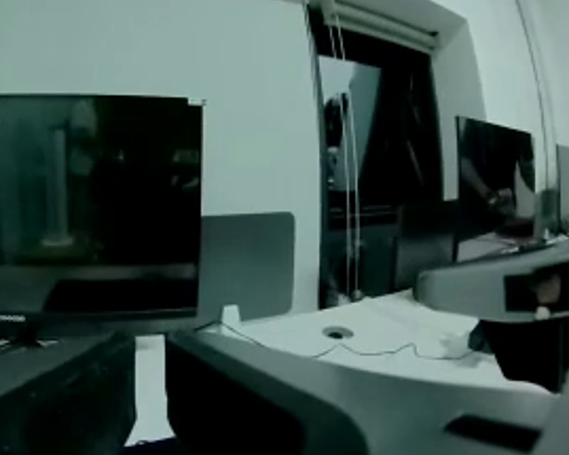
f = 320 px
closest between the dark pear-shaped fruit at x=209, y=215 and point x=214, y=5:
no dark pear-shaped fruit visible
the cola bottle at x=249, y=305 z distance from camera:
not in frame
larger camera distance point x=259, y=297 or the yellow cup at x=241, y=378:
not visible
camera range to point x=227, y=187:
0.897 m
point x=297, y=168 depth value:
1.021 m
